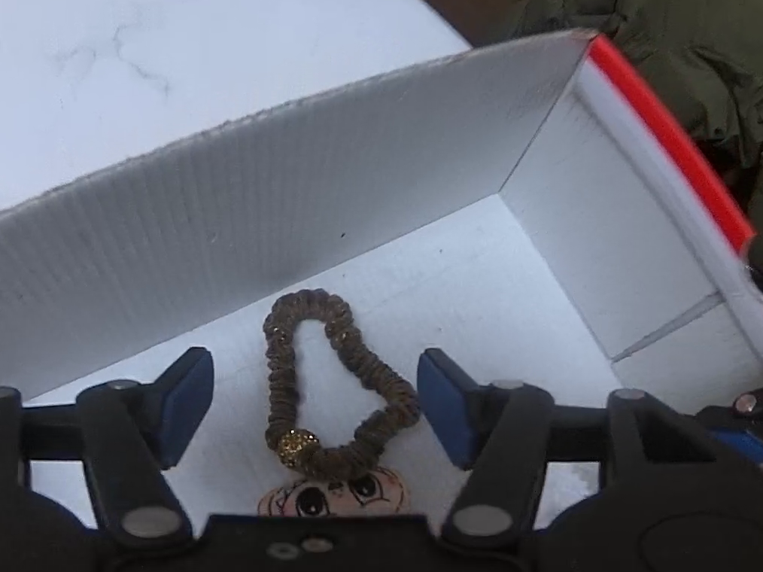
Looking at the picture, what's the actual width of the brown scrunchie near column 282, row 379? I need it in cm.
My estimate is 4.9cm.
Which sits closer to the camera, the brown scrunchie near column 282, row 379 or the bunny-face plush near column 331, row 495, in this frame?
Going with the bunny-face plush.
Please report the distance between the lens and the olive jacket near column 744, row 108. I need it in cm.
It's roughly 45.0cm from the lens.
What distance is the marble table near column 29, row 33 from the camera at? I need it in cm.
Roughly 28.9cm from the viewpoint.
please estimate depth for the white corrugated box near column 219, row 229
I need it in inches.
Approximately 6.6in.
